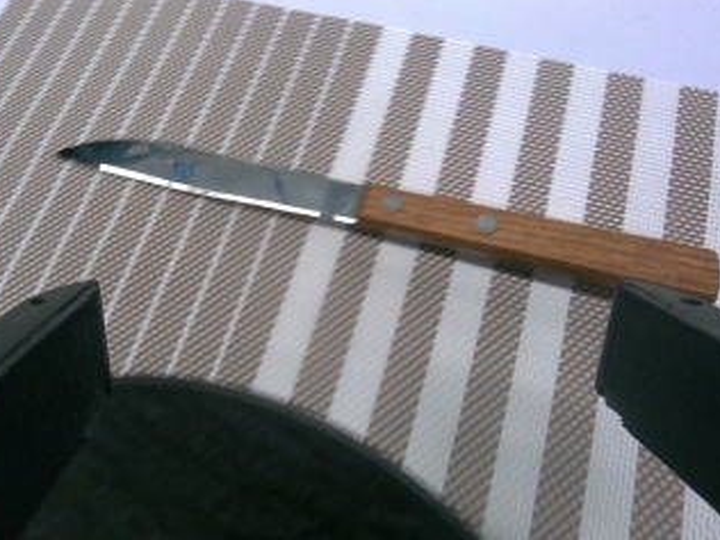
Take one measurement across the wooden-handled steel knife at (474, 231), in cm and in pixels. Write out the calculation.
Real size ≈ 20.3 cm
Opposite edges: (63, 150), (718, 279)
Size in pixels = √((718 − 63)² + (279 − 150)²) = 668 px
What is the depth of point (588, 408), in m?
0.130
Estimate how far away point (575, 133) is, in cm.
16.0
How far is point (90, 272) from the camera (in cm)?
15.6
